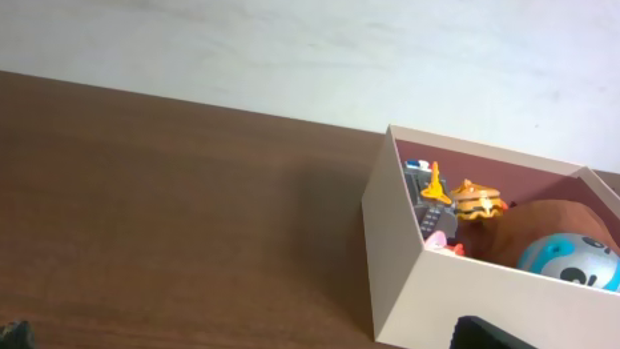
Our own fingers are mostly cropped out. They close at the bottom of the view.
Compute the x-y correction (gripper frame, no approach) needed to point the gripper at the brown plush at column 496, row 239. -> 20.8 centimetres right, 12.4 centimetres down
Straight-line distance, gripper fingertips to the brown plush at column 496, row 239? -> 33.7 centimetres
